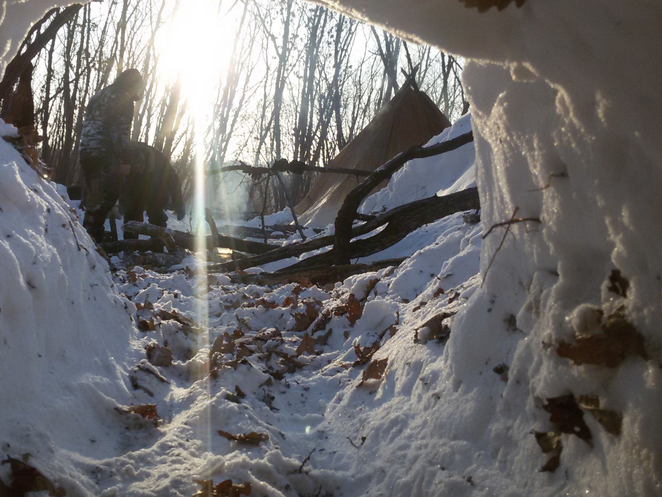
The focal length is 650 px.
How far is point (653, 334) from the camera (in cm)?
146.1
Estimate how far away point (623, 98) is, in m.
1.421
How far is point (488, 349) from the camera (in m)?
1.825
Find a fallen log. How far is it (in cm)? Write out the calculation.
Pixel: (373, 243)
Edge pixels: (208, 270), (476, 199)
Size in the image = sqrt((476 - 208)^2 + (270 - 199)^2) = 277 px
Actual size ≈ 169.2 cm
Distance from the camera = focal length * actual size / size in the image = 650 * 169.2 / 277 = 397.0 cm
